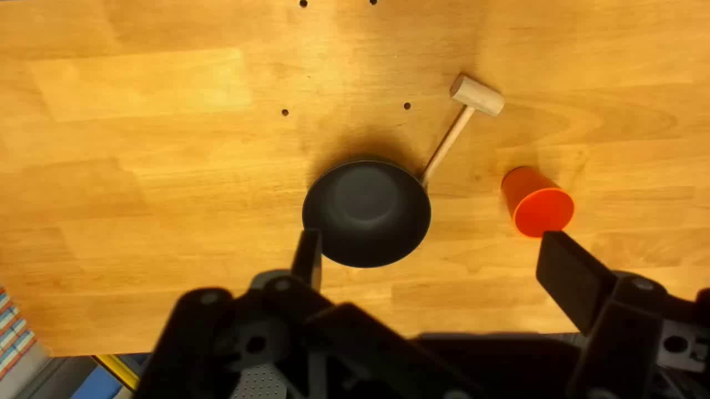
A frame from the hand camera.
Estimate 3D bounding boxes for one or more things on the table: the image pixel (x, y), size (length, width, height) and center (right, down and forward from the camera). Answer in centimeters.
wooden mallet: [475, 96]; [15.2, 6.5, 3.0]; [11.8, -8.9, 53.4] cm

